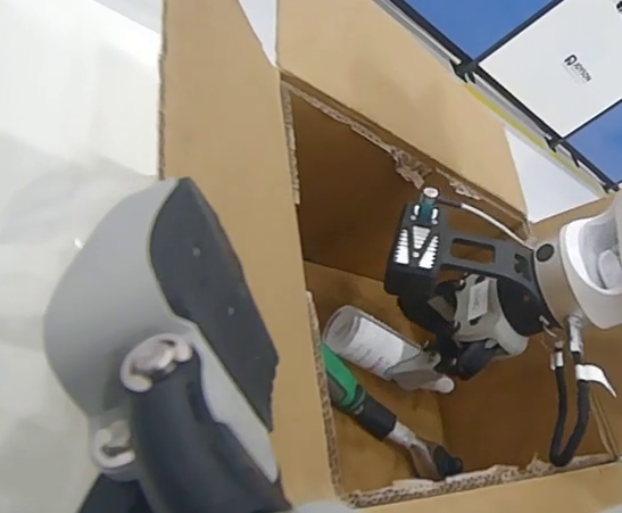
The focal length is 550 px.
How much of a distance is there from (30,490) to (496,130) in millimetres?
454

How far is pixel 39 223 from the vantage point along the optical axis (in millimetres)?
379

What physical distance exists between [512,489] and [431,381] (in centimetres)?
21.2

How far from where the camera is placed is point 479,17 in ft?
9.64

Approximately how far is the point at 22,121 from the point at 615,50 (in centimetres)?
379.9

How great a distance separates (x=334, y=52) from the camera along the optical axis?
0.37 m

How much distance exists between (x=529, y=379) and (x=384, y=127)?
9.97 inches

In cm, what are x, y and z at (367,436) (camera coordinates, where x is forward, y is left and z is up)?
(45.6, -4.6, -14.4)

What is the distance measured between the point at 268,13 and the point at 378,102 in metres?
1.83

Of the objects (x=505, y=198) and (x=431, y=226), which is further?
(x=505, y=198)

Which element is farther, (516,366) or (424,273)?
(516,366)

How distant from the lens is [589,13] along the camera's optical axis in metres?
2.92

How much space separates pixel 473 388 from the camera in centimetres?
49.8

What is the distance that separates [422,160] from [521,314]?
5.49 inches

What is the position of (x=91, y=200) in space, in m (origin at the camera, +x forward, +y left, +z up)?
(0.409, 0.142, 0.039)

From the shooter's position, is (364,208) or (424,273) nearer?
(424,273)

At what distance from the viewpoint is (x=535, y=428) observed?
0.44m

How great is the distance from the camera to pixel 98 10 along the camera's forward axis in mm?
490

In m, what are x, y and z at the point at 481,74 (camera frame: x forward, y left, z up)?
(3.373, -1.089, 1.202)

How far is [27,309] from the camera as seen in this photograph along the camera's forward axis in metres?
0.35

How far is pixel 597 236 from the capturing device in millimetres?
351
